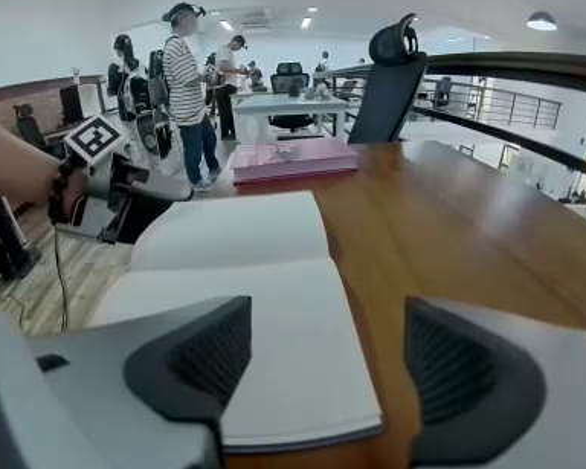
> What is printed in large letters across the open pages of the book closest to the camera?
Nothing is printed there, as the open pages look blank.
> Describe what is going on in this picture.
An open book with blank pages lies on a wooden desk, with the dark jaws of a gripper in front and another gripper held by a person's arm at the left. Something pink and flat rests toward the back of the desk. Behind it is a bright office with chairs, a white table and several people standing.
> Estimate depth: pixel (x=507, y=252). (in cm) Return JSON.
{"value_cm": 20.1}
